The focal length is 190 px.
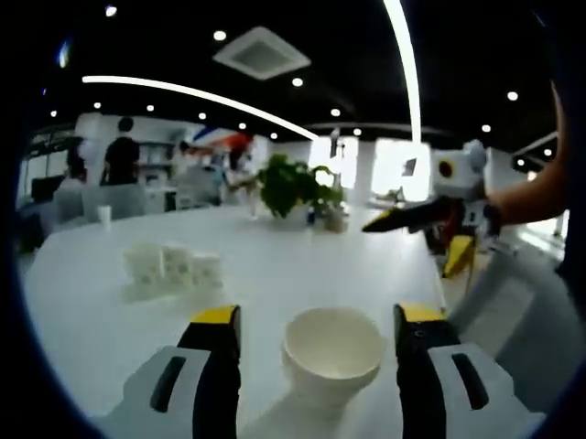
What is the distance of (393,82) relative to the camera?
2.422m

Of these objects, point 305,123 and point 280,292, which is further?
point 305,123

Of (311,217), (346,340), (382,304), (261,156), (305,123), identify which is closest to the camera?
(346,340)

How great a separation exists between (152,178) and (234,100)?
2.699 metres

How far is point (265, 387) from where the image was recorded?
0.480 feet

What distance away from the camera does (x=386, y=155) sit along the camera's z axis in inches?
199.70

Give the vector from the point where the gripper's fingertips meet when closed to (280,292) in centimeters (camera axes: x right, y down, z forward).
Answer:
(-5.8, 7.6, 21.9)

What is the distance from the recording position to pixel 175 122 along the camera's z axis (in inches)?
142.66

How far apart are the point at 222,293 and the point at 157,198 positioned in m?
2.620

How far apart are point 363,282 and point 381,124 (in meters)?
4.913

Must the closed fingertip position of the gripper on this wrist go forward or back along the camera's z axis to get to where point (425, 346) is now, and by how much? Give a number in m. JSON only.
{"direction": "back", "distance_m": 0.064}

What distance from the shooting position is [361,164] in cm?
546.5

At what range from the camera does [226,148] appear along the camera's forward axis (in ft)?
17.127

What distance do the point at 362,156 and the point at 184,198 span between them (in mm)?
4821

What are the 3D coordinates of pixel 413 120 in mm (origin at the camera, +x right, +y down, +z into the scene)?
(1959, -2031, 3059)

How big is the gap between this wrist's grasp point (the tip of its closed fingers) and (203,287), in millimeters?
210

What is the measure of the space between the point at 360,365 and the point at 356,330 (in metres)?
0.035

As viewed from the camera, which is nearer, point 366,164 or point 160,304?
point 160,304

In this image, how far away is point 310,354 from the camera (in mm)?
110

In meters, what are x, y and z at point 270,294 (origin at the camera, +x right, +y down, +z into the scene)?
(-0.077, 0.128, 0.331)

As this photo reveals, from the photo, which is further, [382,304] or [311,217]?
[311,217]

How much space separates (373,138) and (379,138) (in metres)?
0.196

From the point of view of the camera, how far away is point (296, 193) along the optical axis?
0.749m

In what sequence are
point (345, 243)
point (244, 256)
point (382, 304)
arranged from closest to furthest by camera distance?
point (382, 304)
point (244, 256)
point (345, 243)

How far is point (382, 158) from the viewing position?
5147 millimetres

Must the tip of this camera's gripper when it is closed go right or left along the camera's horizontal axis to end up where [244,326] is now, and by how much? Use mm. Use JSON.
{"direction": "left", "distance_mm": 94}

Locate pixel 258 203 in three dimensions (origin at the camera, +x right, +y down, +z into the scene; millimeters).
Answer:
(-245, -93, 855)
